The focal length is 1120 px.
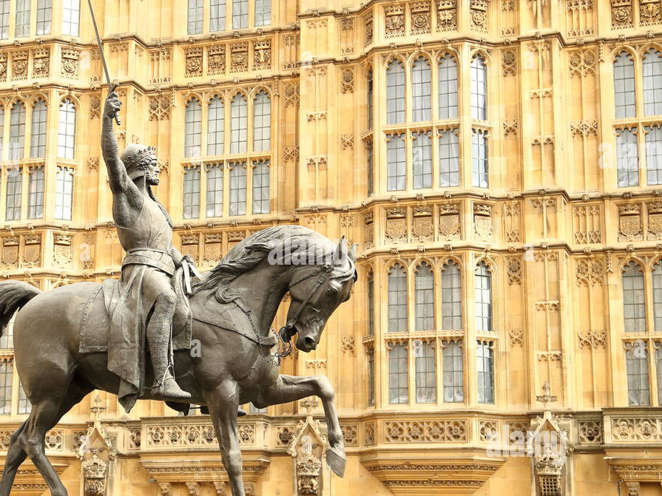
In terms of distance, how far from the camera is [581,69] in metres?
27.0

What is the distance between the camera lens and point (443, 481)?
24.5 meters

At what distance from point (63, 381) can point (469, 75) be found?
1823cm

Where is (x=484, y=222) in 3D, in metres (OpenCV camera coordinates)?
(3.54, -0.58, 25.94)

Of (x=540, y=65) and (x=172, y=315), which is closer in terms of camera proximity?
(x=172, y=315)

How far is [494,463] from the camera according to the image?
24.3 m

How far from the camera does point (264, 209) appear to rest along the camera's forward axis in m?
28.5

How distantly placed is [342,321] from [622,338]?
21.1 feet

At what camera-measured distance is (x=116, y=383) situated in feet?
33.4

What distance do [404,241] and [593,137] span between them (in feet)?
16.9

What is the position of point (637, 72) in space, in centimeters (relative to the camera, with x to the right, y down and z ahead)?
(722, -414, 2671)

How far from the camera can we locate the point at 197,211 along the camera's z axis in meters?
28.9

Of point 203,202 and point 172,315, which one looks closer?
point 172,315

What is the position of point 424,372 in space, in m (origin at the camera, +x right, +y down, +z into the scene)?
(2.12, 2.81, 25.28)

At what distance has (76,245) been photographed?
28.6 metres

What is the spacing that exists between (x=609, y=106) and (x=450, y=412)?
8245mm

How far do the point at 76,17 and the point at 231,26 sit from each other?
425 cm

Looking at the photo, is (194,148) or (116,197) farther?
(194,148)

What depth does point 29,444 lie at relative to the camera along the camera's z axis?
9.98 meters

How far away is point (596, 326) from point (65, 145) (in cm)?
1424

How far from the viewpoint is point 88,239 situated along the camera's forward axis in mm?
28668
